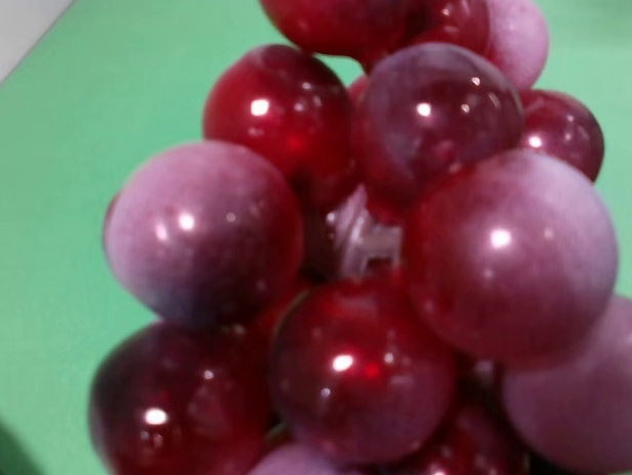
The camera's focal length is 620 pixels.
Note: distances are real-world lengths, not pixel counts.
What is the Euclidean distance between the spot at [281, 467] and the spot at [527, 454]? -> I get 32mm.
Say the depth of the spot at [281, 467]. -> Somewhere near 78mm.
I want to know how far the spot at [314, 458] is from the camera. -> Approximately 80mm.
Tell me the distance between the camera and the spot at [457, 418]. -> Somewhere near 89mm.
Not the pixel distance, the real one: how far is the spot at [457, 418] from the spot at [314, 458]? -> It comes to 23mm.
